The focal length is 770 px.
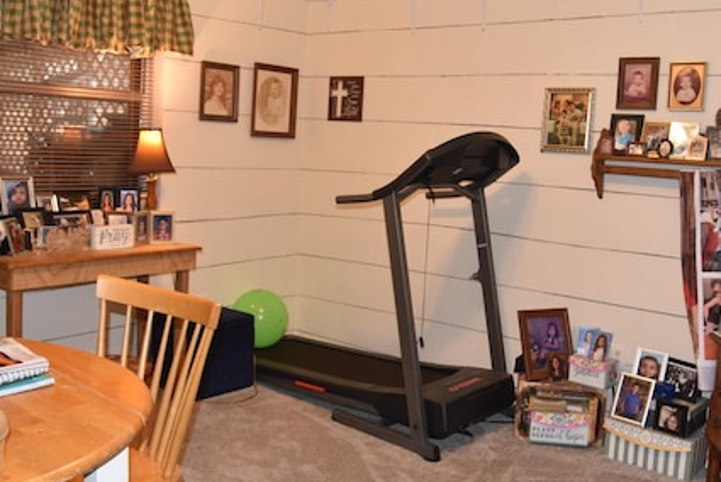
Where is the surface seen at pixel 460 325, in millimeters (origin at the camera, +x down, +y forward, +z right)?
(491, 4519, 587)

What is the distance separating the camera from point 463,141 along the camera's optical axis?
11.1ft

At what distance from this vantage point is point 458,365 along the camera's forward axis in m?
4.49

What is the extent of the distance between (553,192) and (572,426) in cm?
123

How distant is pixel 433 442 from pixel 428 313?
3.72 ft

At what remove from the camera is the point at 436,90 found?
453 centimetres

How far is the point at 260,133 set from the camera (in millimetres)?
4879

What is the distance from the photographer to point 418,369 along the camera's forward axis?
352cm

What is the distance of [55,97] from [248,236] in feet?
4.81

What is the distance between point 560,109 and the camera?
4025 millimetres

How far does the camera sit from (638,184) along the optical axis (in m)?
3.82

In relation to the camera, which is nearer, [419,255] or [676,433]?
[676,433]

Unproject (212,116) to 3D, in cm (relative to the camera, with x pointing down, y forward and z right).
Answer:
(-74, 454, -87)

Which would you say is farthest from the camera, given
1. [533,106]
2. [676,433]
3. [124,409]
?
[533,106]

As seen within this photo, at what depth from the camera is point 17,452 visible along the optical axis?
1.46 meters

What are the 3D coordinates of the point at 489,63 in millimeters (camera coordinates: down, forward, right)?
(-998, 4293, 726)

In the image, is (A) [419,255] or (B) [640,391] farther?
(A) [419,255]

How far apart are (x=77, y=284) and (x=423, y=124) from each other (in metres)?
2.15

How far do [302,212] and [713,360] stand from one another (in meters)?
2.79

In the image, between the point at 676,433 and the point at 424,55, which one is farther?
the point at 424,55

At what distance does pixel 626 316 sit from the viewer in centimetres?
391

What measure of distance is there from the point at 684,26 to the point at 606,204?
3.07 feet

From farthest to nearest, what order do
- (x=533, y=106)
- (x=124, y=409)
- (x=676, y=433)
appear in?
1. (x=533, y=106)
2. (x=676, y=433)
3. (x=124, y=409)
